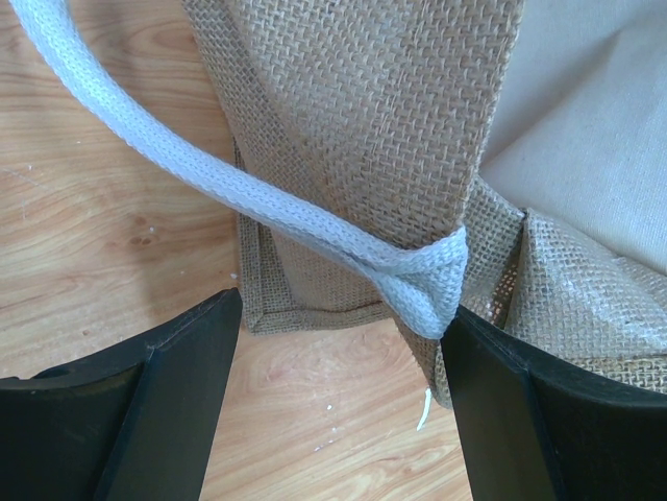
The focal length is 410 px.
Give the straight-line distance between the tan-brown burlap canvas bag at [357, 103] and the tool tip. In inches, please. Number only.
2.8
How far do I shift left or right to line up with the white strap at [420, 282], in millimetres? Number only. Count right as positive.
+23
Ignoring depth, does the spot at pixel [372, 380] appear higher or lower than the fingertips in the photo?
lower
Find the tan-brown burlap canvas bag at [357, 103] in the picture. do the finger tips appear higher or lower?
lower
